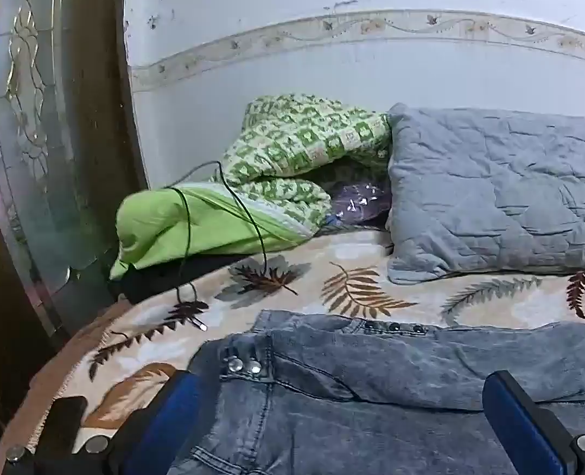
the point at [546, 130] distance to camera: 53.3 cm
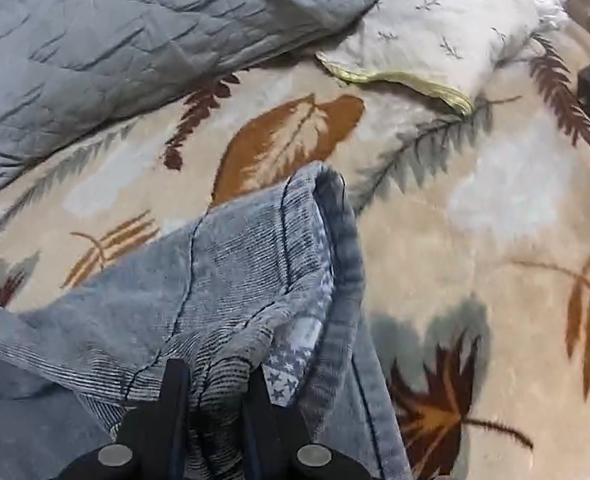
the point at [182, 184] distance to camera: 37.5 cm
